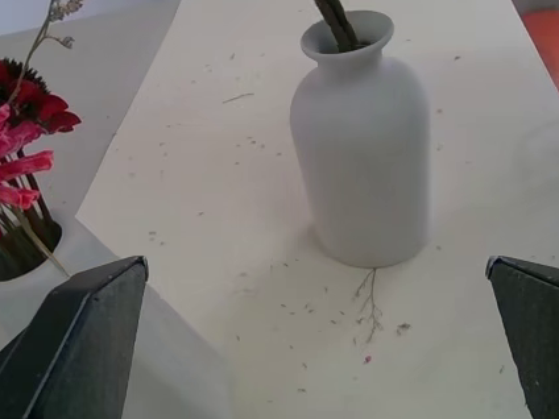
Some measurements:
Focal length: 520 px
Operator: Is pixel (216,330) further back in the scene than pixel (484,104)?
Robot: No
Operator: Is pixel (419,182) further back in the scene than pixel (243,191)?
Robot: No
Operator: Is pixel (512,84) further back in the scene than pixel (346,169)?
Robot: Yes
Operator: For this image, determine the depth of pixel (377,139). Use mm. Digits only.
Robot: 260
